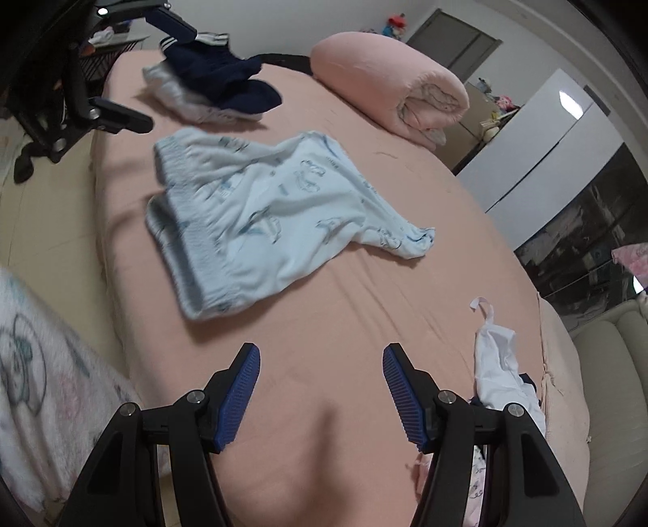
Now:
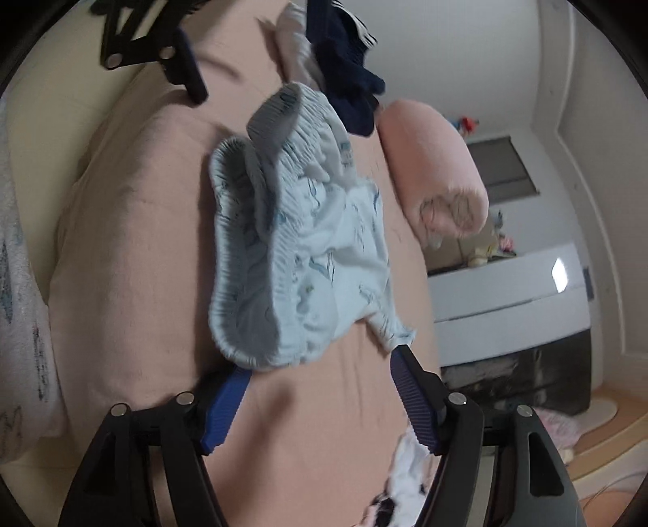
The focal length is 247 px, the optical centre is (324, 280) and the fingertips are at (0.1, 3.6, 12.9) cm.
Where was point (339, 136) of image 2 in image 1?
[211, 142]
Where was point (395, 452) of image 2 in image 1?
[474, 350]
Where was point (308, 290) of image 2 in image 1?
[237, 253]
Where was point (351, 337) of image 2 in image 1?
[348, 264]
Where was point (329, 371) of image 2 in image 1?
[326, 303]
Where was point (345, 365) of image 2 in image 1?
[347, 291]
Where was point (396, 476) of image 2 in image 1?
[484, 376]
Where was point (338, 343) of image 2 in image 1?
[331, 276]
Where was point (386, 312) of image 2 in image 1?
[381, 226]
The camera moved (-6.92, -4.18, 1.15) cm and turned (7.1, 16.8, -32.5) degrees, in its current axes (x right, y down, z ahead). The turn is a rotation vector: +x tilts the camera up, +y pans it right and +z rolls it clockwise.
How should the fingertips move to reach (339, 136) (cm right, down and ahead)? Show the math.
Match in image 1: (211, 142)
Lens distortion: large, but it mostly cancels out here
With the camera's turn undone = (211, 142) rotated by (-7.1, -16.8, 32.5) degrees = (223, 103)
Parallax in x = 223 - 339 = -116 px
Pixels from centre = 223 - 324 = -101 px
Depth = (focal length * move right - pixels from centre * move ahead) / parallax = (247 * (-6.92) - (-101) * 1.15) / (-116) = (-1709.24 - (-116.15)) / (-116) = -1593.09 / (-116) = 13.7 cm
Right of the camera: about 1.0 cm
Down from the camera: about -9.1 cm
Offset = (right, down, depth) - fingertips = (1.0, -9.1, 13.7) - (0.1, 3.6, 12.9) = (0.9, -12.7, 0.8) cm
If I closed now, would that point be between the fingertips? no
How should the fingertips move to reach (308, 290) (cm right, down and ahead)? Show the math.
Match in image 1: (237, 253)
Lens distortion: small
With the camera's turn undone = (237, 253) rotated by (-7.1, -16.8, 32.5) degrees = (176, 211)
Parallax in x = 176 - 308 = -132 px
Pixels from centre = 176 - 324 = -148 px
Depth = (focal length * move right - pixels from centre * move ahead) / parallax = (247 * (-6.92) - (-148) * 1.15) / (-132) = (-1709.24 - (-170.2)) / (-132) = -1539.04 / (-132) = 11.7 cm
Right of the camera = (x - centre x) * depth / focal length = (308 - 324) * 11.7 / 247 = -0.8 cm
Down from the camera = (y - centre y) * depth / focal length = (290 - 280) * 11.7 / 247 = 0.5 cm
Offset = (right, down, depth) - fingertips = (-0.8, 0.5, 11.7) - (0.1, 3.6, 12.9) = (-0.9, -3.1, -1.2) cm
If I closed now, would that point be between the fingertips? no
